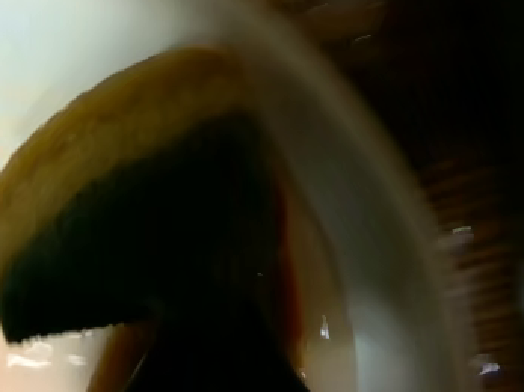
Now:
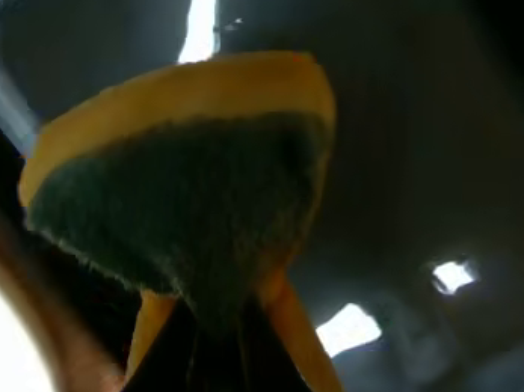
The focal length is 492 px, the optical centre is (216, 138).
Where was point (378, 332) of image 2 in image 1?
out of view
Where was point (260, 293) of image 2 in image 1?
on the gripper
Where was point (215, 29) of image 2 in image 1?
out of view
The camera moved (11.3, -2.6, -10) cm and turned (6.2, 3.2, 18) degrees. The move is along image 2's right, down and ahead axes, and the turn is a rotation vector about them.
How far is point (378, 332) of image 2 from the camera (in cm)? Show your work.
Match in image 1: out of view, so can't triangulate
Estimated depth ≈ 20.3 cm
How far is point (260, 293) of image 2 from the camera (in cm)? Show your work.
Match in image 1: it moves with the camera, so can't triangulate
Estimated depth ≈ 8.5 cm
